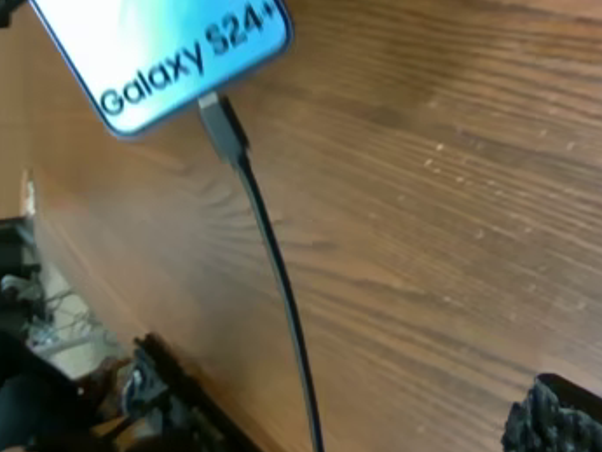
L/R of the phone w.r.t. gripper: left
remaining stroke from the fingertips to the phone (centimetres): 11.8
